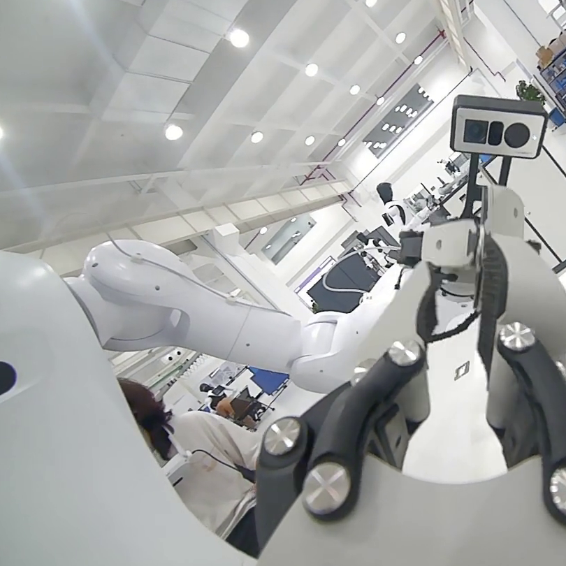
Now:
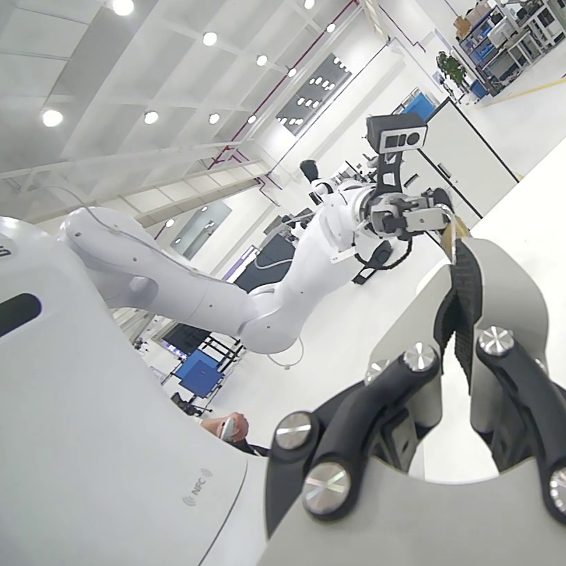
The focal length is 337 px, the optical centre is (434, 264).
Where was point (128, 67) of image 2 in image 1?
[235, 94]
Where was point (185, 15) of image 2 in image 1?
[292, 49]
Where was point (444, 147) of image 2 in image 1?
[520, 178]
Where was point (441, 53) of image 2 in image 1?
[522, 82]
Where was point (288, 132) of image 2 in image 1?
[372, 155]
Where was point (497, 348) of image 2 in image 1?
moved
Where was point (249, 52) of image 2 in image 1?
[345, 82]
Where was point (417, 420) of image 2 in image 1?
on the gripper
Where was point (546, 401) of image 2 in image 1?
on the gripper
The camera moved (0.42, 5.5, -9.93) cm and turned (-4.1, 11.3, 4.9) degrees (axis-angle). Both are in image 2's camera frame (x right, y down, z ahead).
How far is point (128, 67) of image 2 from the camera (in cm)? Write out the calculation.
Same point in image 1: (235, 94)
Lens distortion: too large to triangulate
Depth: about 323.6 cm
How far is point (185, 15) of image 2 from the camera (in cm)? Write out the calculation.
Same point in image 1: (292, 49)
Lens distortion: too large to triangulate
Depth: about 336.8 cm
